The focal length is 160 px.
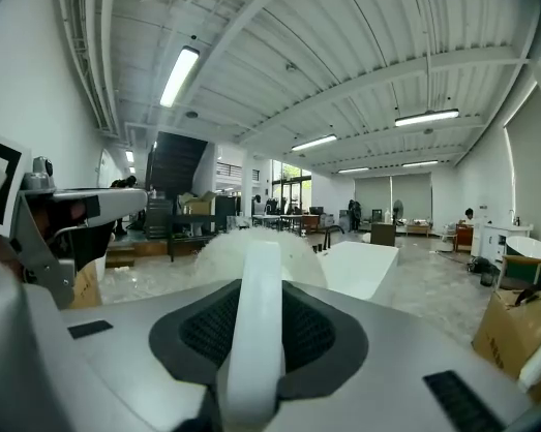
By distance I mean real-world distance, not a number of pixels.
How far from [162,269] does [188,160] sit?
10.261 feet

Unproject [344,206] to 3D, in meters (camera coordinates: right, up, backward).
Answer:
(2.971, 0.369, -5.964)

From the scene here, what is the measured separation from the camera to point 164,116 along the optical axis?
8.209 ft

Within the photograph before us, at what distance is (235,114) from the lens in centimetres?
277.2

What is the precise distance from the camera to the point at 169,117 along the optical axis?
2.55 meters

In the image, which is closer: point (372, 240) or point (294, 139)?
point (372, 240)

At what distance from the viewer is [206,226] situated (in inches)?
145.07

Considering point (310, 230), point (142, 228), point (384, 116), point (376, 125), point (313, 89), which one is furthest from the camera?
point (310, 230)

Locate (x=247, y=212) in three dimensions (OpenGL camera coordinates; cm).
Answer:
(-61.2, 9.6, -419.2)

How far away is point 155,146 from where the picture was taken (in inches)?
122.81

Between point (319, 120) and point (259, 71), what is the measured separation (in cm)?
174.1

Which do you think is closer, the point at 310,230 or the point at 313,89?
the point at 313,89

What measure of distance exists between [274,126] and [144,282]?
3.52m

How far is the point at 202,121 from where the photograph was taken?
2.97 m

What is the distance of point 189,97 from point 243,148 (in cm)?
222.5

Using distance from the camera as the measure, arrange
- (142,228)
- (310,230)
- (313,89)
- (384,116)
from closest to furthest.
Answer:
1. (313,89)
2. (384,116)
3. (142,228)
4. (310,230)

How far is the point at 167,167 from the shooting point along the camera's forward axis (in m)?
3.81

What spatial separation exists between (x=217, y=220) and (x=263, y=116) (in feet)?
7.81

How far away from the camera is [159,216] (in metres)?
2.89

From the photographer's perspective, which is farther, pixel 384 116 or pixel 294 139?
pixel 294 139

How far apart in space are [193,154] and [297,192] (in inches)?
163.07

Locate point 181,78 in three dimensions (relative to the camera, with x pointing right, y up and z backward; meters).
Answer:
(-1.025, 1.607, -1.278)

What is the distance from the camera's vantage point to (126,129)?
2279 mm
